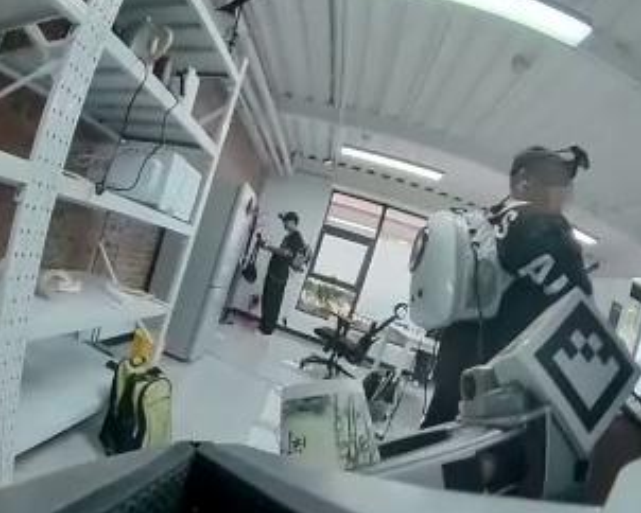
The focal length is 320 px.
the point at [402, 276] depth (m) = 5.314
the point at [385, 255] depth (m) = 5.316
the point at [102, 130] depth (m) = 1.364
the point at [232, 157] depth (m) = 3.599
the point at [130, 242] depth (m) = 2.001
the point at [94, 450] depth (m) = 0.930
